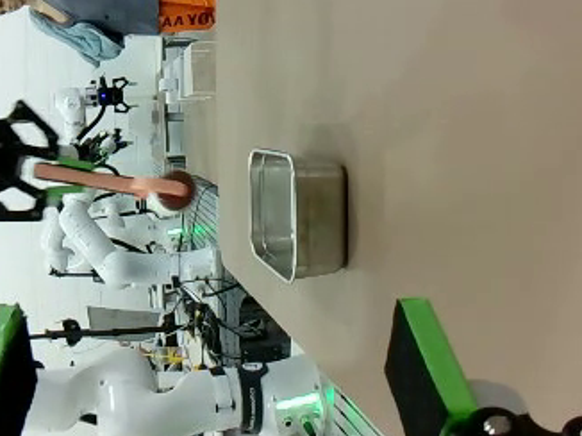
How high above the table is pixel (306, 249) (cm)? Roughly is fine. 5 cm.
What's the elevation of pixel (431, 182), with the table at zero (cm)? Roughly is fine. 0 cm.
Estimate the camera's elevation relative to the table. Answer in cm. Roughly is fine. 24 cm.
